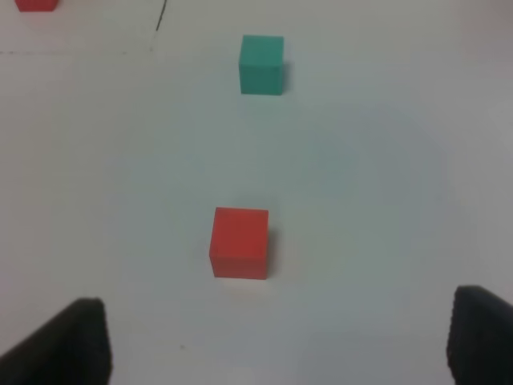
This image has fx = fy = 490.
Point to a teal cube.
(262,65)
Is there a red cube in view? (yes/no)
yes
